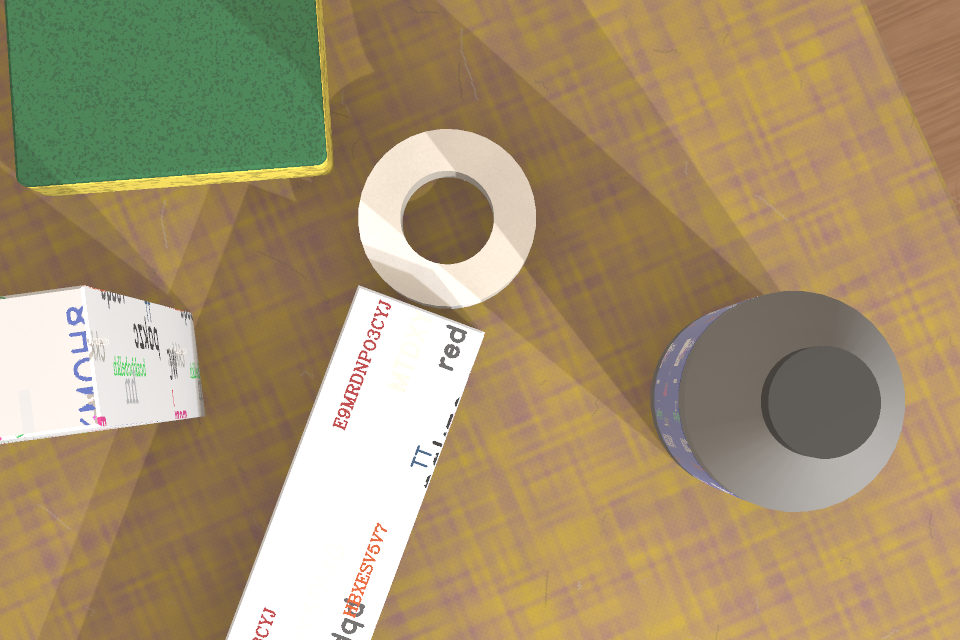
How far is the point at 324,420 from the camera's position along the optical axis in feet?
1.96

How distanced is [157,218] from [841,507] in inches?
10.22

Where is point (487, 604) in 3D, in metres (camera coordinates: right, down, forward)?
(0.003, 0.099, 0.633)

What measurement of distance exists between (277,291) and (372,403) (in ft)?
0.21

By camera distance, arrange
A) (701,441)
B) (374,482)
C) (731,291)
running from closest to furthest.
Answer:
(701,441), (374,482), (731,291)

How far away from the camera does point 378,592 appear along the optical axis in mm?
596

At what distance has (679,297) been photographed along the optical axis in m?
0.64

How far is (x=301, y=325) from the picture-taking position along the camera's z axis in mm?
637

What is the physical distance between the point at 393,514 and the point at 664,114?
0.559 feet

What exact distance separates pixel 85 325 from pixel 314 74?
6.72 inches

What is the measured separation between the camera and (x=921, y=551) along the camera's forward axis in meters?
0.63

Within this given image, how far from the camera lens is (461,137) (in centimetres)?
62.0

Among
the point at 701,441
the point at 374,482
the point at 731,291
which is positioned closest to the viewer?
the point at 701,441

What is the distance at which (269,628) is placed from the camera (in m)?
0.59

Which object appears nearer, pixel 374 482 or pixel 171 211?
pixel 374 482

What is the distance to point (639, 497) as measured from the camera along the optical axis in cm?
63.5

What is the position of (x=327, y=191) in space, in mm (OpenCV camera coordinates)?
(-54, -45, 639)

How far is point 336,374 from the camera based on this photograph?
0.60 meters

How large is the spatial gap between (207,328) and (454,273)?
0.297 ft

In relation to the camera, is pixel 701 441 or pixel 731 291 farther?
pixel 731 291

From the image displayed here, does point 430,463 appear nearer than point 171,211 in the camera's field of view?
Yes

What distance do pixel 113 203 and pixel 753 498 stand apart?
254 millimetres

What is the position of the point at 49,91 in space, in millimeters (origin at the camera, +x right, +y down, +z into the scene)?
(-143, -76, 605)
